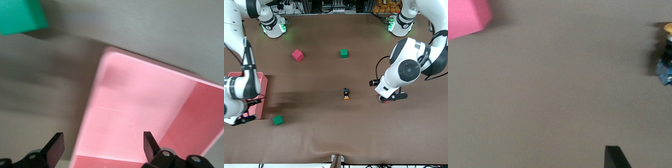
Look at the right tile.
**Let me know whether the red cube at (x=454, y=7) is farther from the camera than 100 mm.**
Yes.

**Looking at this photo, what's the depth of the point at (x=496, y=103)?**
~444 mm.

**Looking at this photo, what's the depth of the point at (x=460, y=123)?**
~461 mm.

